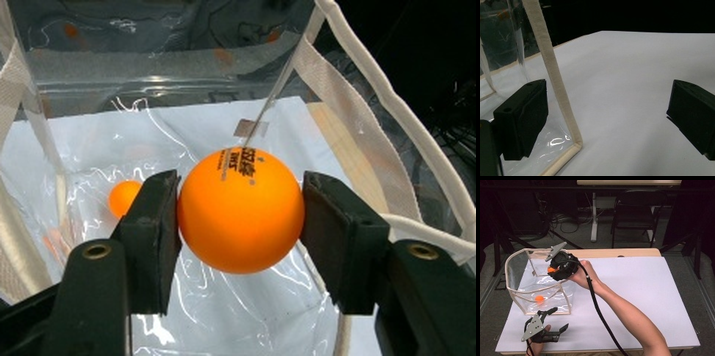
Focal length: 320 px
### Point (x=61, y=23) vs point (x=327, y=332), which is nearer the lens?
Point (x=61, y=23).

### Is point (x=85, y=257) in front of point (x=161, y=127), as seen from the camera? Reply YES or NO.
YES.

### I want the one farther from the camera, point (x=356, y=263) or point (x=124, y=152).
Point (x=124, y=152).

